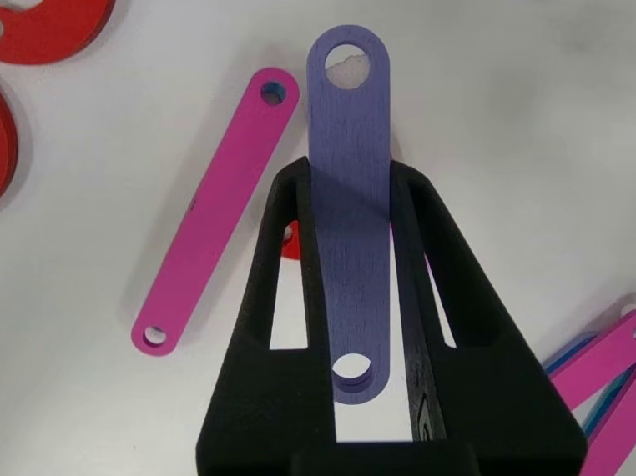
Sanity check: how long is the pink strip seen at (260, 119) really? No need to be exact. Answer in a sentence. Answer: That's around 5 in.
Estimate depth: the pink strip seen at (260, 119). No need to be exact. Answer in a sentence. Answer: The pink strip seen at (260, 119) sits about 8 in away.
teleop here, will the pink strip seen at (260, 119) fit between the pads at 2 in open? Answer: yes
